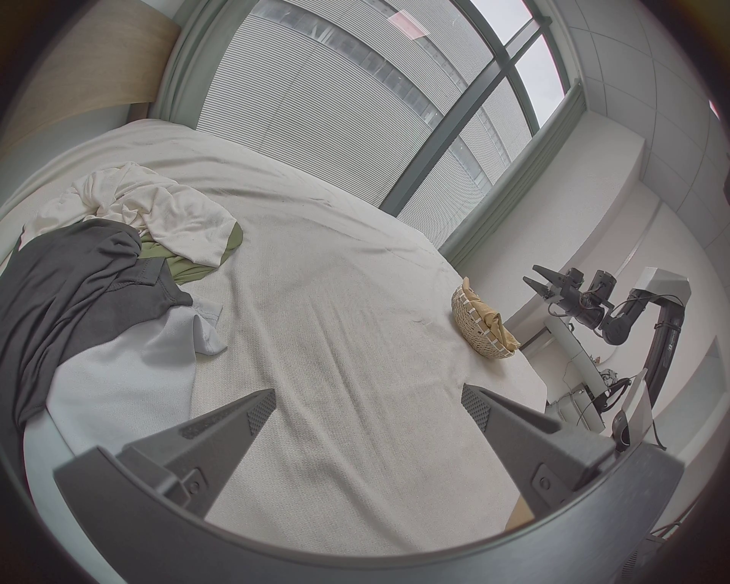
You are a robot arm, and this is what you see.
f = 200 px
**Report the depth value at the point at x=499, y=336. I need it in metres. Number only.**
0.441

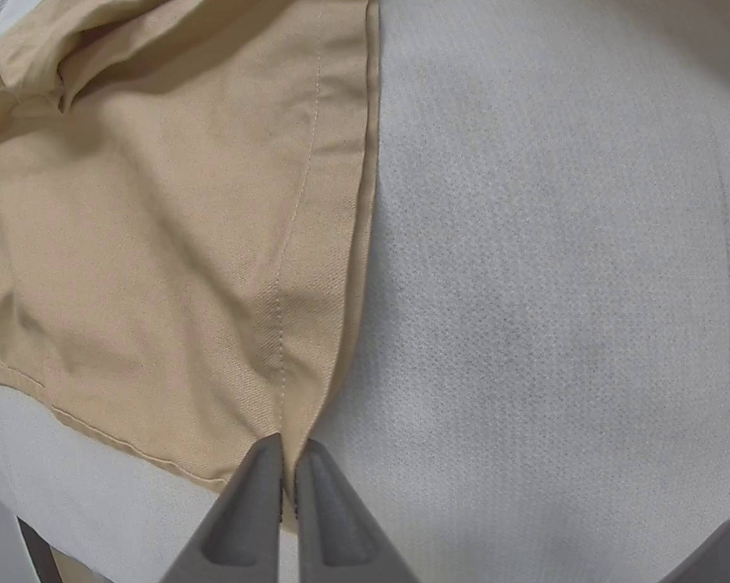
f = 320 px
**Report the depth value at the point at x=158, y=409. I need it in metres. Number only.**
0.107

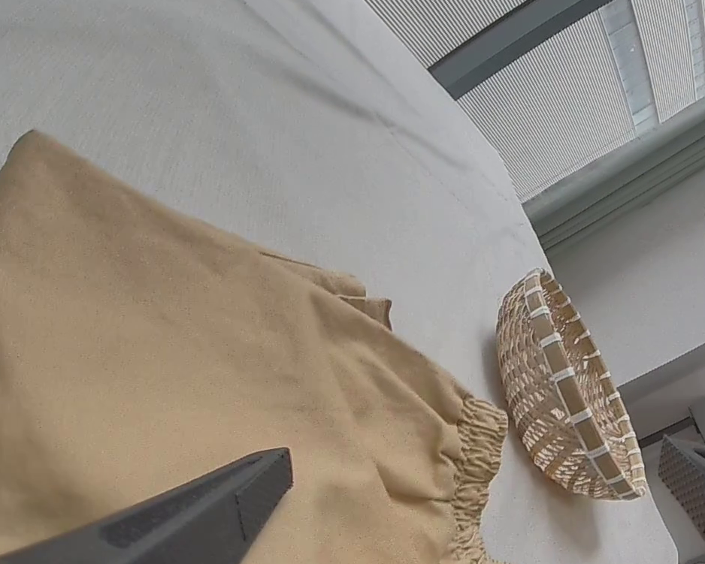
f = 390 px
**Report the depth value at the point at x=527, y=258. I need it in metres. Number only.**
0.780

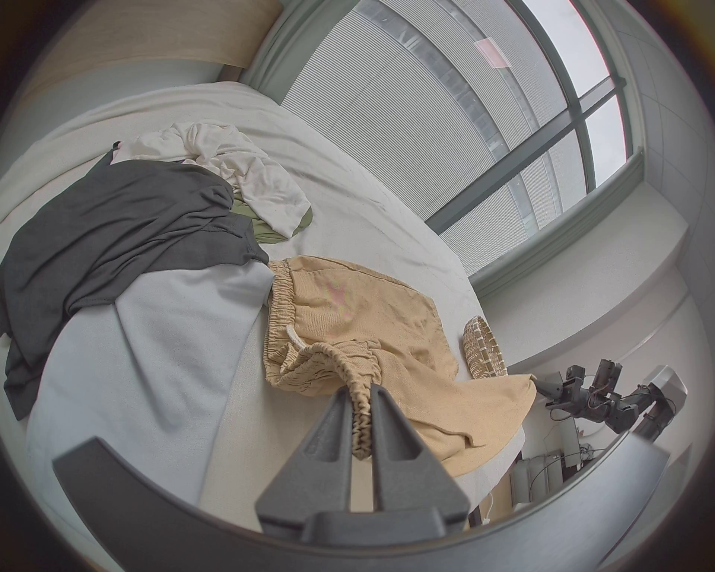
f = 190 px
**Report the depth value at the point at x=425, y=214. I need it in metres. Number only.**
1.405

